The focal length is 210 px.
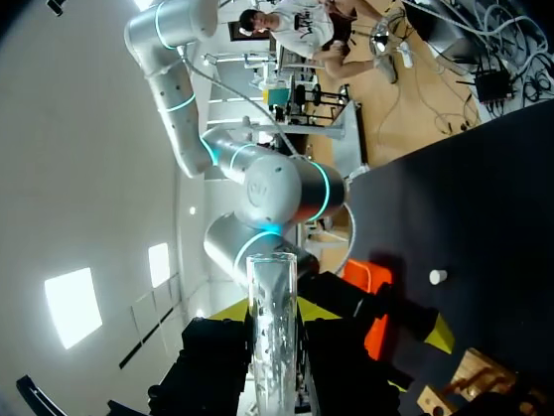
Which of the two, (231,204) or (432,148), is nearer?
(432,148)

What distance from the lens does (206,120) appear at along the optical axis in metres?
5.064

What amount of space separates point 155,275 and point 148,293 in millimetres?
321

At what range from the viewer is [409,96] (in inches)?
45.95

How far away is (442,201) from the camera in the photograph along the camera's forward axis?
0.861ft

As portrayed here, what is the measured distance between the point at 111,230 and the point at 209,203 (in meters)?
3.350

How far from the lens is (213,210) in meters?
5.027

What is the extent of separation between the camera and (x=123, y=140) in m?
1.876

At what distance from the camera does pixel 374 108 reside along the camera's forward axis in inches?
66.69

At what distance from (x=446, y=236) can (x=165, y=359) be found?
145.27 inches

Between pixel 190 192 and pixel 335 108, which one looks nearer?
pixel 335 108

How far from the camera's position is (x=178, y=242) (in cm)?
347.2

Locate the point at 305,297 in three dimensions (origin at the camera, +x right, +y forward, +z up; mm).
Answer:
(34, 229, -104)

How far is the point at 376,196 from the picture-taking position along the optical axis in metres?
0.485

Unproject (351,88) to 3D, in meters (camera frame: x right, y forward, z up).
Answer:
(0.896, 2.123, 1.435)

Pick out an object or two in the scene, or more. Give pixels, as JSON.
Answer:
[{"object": "tube", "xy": [271, 349]}]

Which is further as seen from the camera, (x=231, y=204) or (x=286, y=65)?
(x=231, y=204)

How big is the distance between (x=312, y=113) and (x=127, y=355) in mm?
4828
